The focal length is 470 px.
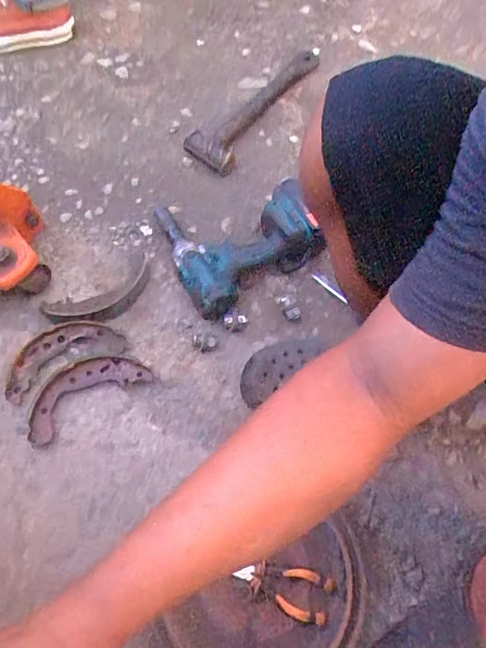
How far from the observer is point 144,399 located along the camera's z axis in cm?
66.5

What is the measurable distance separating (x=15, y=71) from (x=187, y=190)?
1.243 ft

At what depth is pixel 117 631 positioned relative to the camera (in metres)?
0.254

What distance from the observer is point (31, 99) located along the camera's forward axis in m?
0.905

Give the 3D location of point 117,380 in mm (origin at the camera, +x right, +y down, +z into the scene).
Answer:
(-175, 79, 664)

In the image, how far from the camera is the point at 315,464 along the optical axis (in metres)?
0.307

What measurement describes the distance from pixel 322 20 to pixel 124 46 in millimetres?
409

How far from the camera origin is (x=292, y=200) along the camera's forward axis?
0.707 m

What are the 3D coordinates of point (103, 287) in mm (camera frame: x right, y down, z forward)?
(-226, -59, 765)

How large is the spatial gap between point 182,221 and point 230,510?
0.605 m

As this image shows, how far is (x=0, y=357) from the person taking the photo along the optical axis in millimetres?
718

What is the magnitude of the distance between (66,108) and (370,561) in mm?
953

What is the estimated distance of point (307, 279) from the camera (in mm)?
755

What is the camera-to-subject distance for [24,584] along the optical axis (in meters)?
0.590

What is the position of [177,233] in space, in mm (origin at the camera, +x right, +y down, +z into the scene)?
(-108, -148, 778)

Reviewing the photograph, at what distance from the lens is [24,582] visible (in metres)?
0.590

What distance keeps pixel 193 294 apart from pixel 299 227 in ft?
0.623

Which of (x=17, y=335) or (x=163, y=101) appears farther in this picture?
(x=163, y=101)

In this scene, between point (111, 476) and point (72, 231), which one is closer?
point (111, 476)

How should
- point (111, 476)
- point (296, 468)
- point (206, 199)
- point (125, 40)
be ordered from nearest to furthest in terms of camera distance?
1. point (296, 468)
2. point (111, 476)
3. point (206, 199)
4. point (125, 40)

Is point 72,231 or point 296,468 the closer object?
point 296,468

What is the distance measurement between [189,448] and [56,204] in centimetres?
49.4

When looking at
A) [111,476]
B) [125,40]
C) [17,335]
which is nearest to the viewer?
[111,476]
